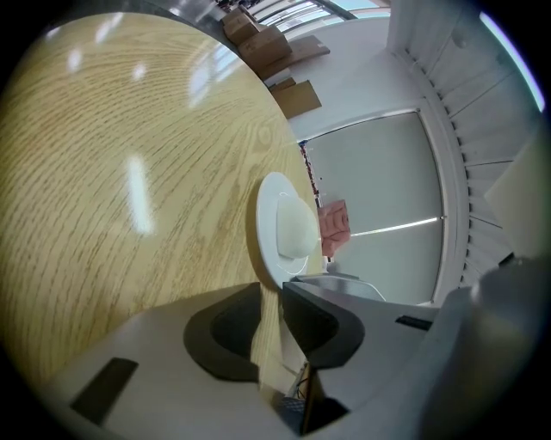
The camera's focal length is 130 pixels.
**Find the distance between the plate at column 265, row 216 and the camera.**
130 mm

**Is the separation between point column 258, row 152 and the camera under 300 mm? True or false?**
true

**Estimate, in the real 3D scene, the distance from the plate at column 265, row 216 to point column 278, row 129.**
213 mm

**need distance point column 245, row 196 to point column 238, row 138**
63 mm

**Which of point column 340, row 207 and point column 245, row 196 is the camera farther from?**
point column 340, row 207

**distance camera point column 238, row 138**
120 mm

